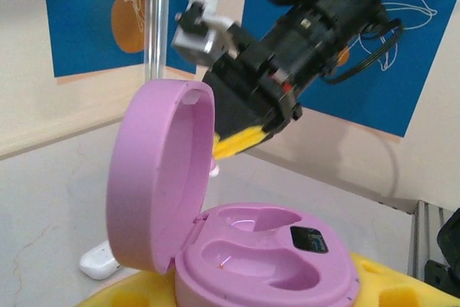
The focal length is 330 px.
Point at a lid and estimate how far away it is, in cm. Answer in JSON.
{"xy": [179, 130], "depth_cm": 8.9}
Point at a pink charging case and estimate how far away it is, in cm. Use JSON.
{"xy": [272, 301], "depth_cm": 5.4}
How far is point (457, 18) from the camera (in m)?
0.585
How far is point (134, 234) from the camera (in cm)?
6.0
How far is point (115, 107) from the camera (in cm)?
82.6
